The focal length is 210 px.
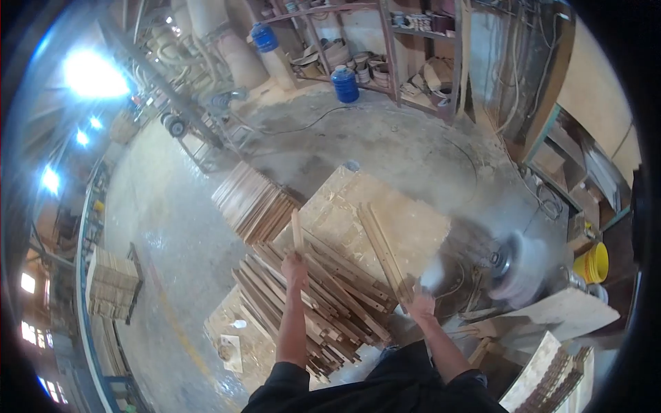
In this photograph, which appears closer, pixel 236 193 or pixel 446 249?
pixel 446 249

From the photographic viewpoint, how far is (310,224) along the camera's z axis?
2.870 ft

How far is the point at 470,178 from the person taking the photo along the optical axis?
149.2cm

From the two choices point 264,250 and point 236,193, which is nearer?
point 264,250

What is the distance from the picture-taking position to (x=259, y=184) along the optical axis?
59.55 inches

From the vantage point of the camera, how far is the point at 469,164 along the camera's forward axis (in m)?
1.57

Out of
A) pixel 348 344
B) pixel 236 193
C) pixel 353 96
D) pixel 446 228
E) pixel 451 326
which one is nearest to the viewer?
pixel 348 344

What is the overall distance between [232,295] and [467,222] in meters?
1.65

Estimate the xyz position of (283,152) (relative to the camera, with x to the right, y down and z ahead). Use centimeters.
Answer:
(-43.9, -70.3, 220.3)

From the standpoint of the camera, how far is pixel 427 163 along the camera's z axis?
5.477ft

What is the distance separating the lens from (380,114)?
6.712 ft

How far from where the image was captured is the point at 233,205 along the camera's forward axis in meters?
1.54

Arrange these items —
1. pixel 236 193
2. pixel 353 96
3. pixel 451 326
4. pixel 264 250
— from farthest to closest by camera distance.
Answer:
pixel 353 96 → pixel 236 193 → pixel 451 326 → pixel 264 250

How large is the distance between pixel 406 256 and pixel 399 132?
1.61 m

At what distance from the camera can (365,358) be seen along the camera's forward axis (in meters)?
1.19

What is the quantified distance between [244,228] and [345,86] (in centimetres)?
187.4

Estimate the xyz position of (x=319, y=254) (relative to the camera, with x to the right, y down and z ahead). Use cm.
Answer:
(-2.0, 14.4, 82.1)

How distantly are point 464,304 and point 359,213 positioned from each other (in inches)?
41.83

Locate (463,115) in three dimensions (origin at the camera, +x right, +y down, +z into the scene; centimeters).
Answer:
(144.4, -105.8, 166.5)

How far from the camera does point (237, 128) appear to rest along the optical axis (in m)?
2.64

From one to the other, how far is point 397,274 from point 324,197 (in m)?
0.45

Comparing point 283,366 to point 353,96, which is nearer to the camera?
point 283,366

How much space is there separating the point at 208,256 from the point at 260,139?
150.0 cm
